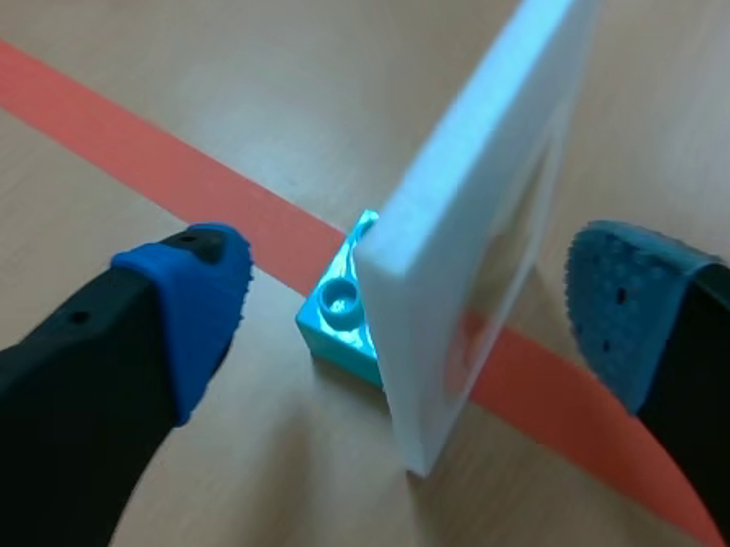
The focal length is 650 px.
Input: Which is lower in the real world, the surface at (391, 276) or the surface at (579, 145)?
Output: It's the surface at (579, 145).
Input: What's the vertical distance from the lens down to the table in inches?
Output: It's 5.7 inches up.
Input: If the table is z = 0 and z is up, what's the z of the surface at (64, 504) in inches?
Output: It's 2.4 inches up.
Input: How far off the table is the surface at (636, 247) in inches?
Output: It's 2.1 inches up.
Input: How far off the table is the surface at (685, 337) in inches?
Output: Its height is 2.2 inches.
